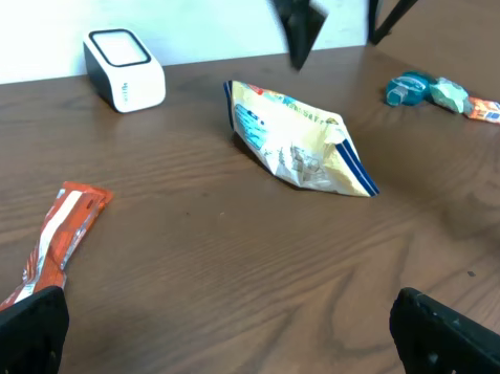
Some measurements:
How far ahead of the fingertips, along the approach axis, is the orange packet at (81, 201) in centimetres? Roughly is fine. Number only.
24
which way to nudge the arm for the orange packet at (81, 201), left or right
left
